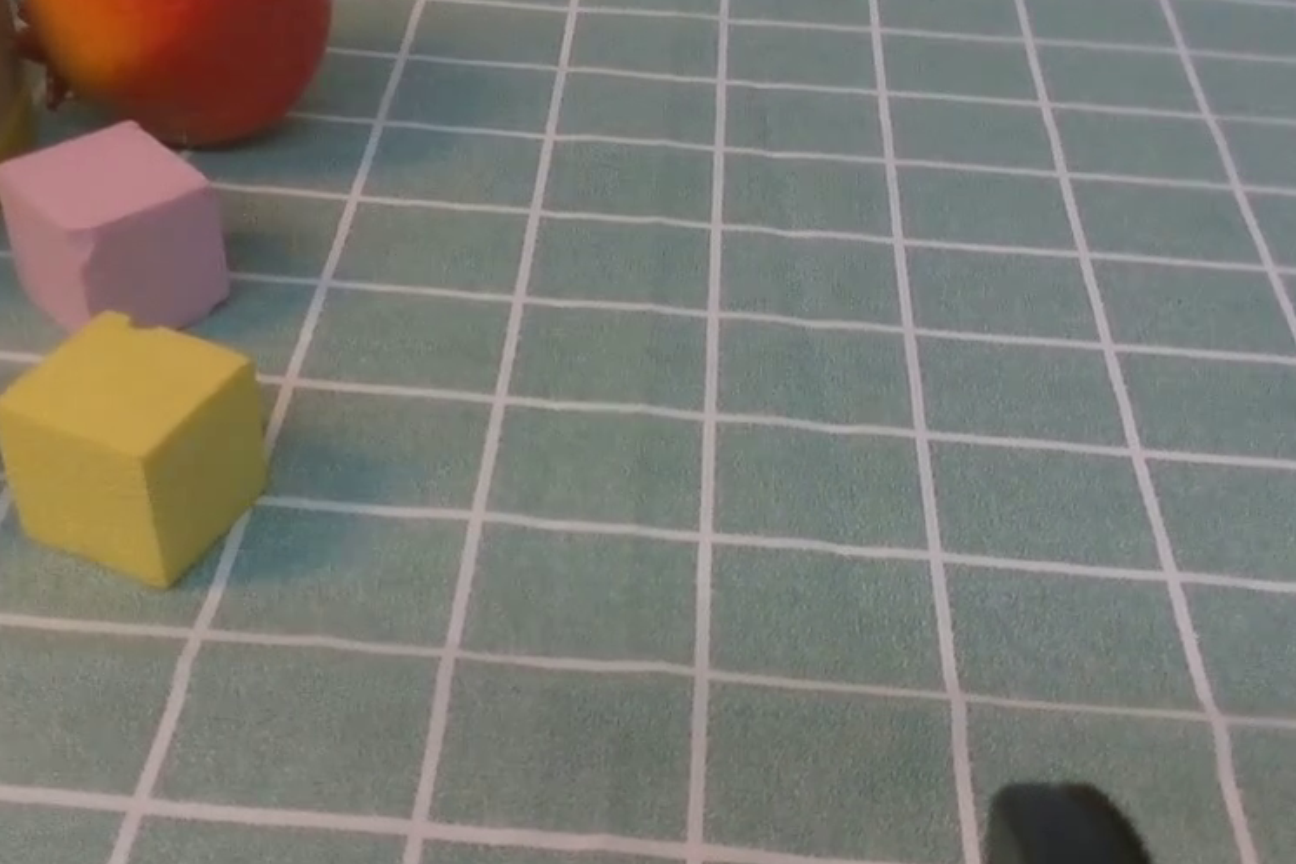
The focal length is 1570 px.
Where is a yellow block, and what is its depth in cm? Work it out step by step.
Location: (126, 419)
Edge pixels: (1, 394), (257, 493)
Span in the image = √((257 - 1)² + (493 - 394)²) = 274 px
Actual span ≈ 5.3 cm
Depth = focal length · actual span / span in the image = 1570 · 5.3 / 274 = 30.4 cm
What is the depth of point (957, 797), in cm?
28.3
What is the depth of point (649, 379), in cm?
36.6
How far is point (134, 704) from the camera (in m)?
0.288
